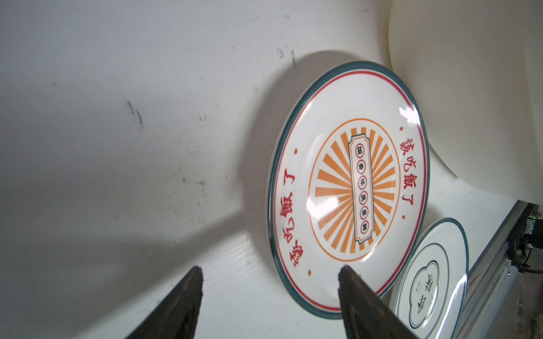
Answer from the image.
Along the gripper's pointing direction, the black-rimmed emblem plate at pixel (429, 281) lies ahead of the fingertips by 8.8 centimetres.
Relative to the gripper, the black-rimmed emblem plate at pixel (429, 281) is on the right.
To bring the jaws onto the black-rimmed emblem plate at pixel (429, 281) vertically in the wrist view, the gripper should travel 14.0 centimetres down.
